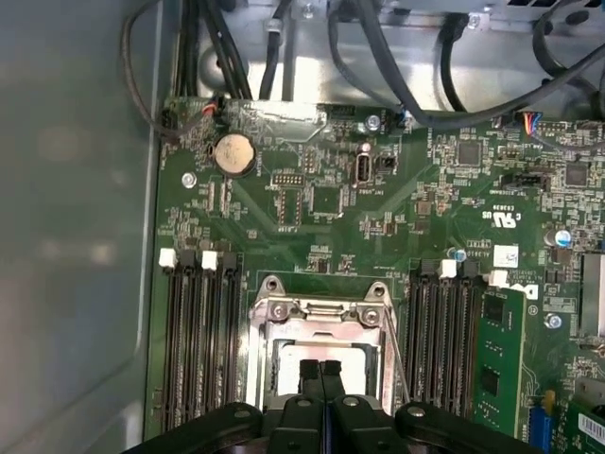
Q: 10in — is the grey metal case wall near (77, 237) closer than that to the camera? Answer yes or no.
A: yes
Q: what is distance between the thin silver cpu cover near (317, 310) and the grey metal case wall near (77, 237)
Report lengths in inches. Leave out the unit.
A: 4.4
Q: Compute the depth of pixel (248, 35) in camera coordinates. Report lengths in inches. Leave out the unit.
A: 8.4
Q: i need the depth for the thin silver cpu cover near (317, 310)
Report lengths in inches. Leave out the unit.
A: 7.4
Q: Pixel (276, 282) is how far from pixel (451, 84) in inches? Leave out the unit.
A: 5.5
